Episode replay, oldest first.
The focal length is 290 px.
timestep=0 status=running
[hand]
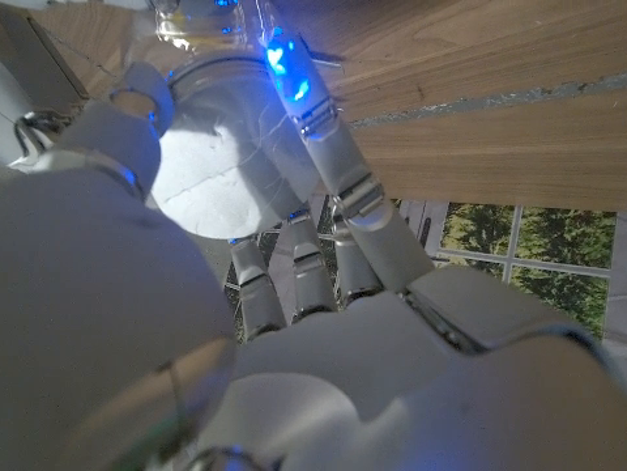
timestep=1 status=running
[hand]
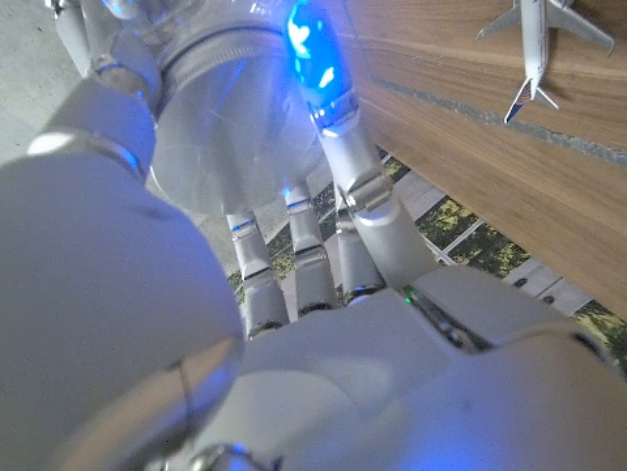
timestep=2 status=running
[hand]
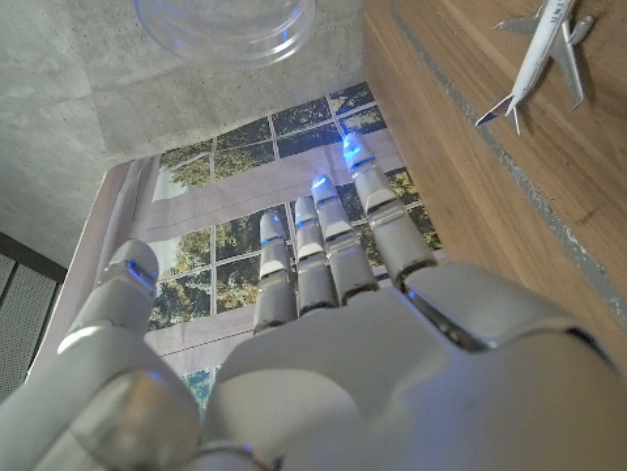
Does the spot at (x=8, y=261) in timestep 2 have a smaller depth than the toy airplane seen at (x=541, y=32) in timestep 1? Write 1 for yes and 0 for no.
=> 0
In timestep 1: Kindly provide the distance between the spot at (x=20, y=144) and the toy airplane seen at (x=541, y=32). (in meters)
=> Around 1.015 m
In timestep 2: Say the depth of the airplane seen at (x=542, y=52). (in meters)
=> Around 0.267 m
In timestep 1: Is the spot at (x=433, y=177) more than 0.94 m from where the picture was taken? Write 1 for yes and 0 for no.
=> 0
